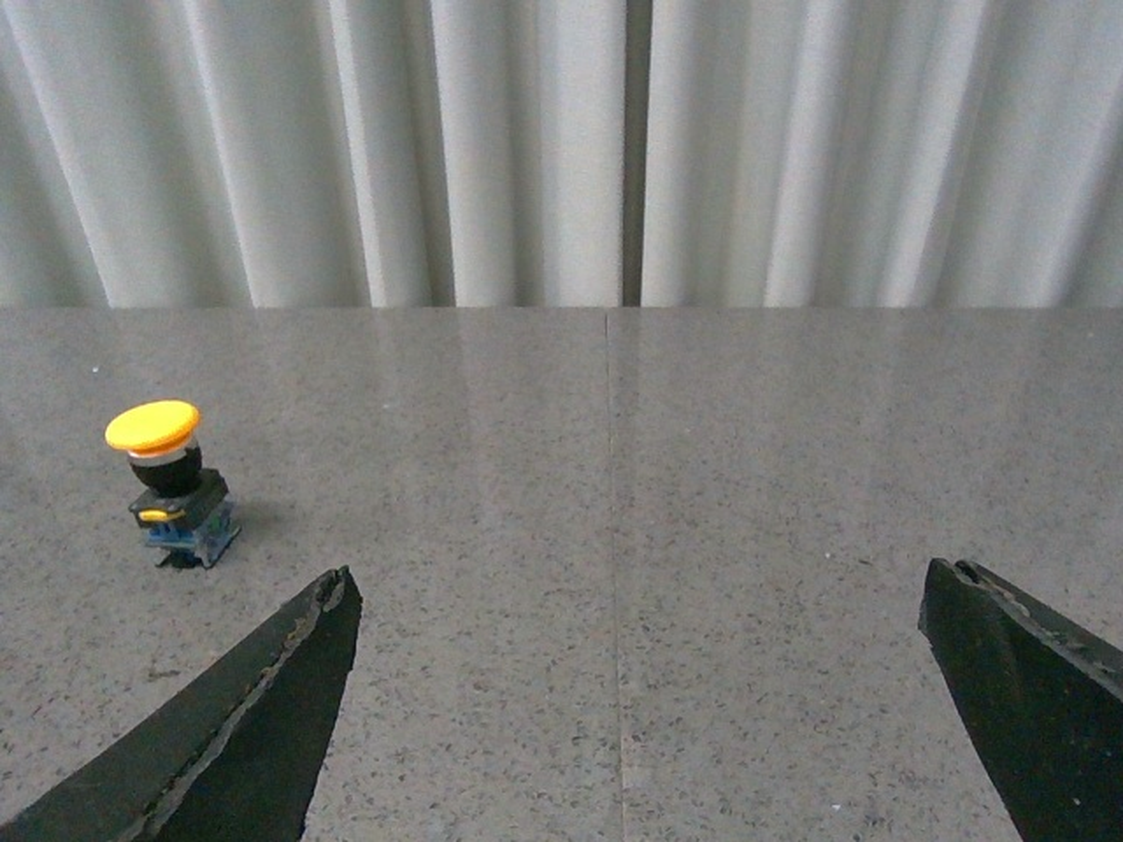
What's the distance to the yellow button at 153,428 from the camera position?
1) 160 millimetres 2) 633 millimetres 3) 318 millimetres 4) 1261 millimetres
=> 3
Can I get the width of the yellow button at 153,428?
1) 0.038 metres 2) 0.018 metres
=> 1
